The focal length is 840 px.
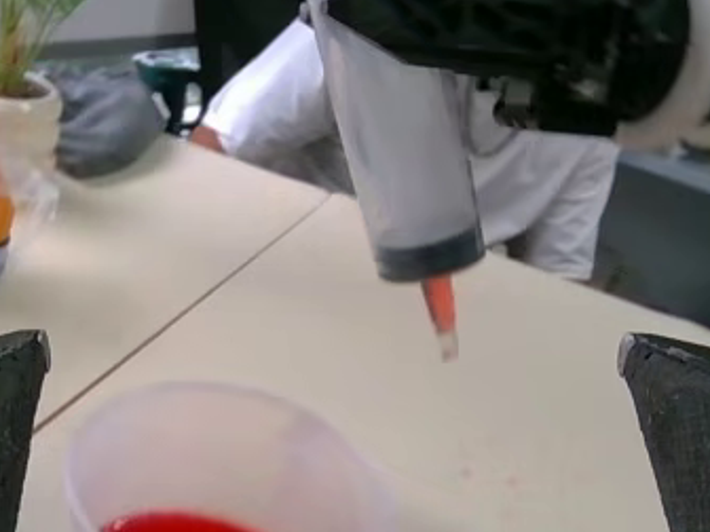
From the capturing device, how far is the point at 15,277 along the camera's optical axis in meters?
0.479

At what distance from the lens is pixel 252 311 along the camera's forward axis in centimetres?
53.0

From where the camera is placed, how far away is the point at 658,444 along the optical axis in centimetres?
9.5

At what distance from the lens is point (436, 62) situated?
258mm

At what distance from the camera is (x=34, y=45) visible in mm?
553

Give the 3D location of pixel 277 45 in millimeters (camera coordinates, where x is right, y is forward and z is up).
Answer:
(-96, 1031, 271)

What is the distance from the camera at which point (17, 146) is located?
0.547m

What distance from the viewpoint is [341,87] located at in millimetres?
266

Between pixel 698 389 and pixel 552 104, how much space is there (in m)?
0.206

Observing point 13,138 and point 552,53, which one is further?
point 13,138

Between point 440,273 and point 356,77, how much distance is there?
0.071 metres

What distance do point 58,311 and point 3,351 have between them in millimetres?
400

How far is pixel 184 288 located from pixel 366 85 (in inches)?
11.91

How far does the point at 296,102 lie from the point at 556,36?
774 mm

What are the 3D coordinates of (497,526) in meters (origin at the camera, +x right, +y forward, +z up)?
(0.066, 0.399, -0.124)

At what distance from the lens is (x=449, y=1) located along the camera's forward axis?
0.823ft

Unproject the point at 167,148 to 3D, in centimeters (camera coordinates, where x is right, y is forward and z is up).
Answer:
(-17.2, 75.6, 10.7)

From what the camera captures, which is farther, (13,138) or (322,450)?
(13,138)

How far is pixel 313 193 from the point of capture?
765 mm

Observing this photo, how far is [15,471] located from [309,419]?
0.180 metres
